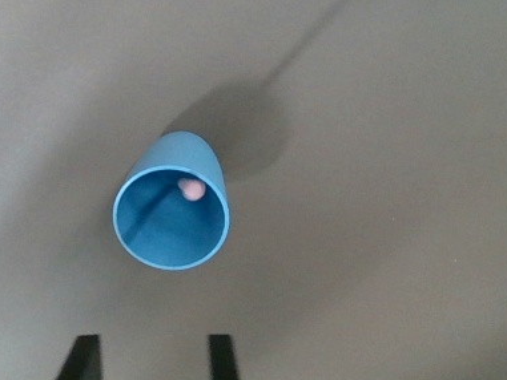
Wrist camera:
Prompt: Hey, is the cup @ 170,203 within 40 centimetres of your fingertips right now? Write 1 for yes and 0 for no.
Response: 1

